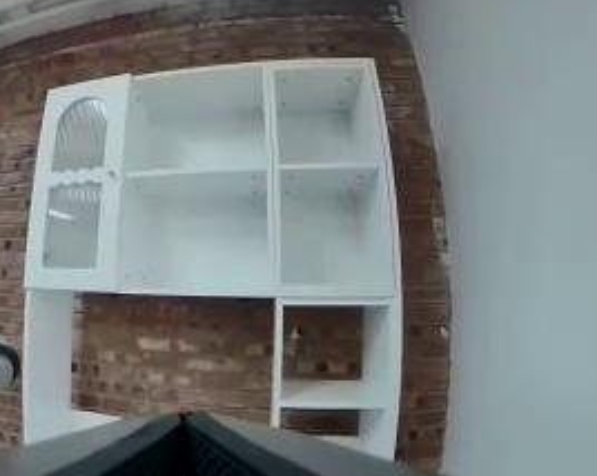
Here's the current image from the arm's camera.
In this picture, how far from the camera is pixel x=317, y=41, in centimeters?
approximately 129 centimeters
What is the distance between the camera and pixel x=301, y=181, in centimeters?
approximately 95 centimeters
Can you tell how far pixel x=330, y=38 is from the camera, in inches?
approximately 51 inches
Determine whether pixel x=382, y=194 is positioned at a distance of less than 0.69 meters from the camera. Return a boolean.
false
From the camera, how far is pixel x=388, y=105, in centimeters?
approximately 126 centimeters
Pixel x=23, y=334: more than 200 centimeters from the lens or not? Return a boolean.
false
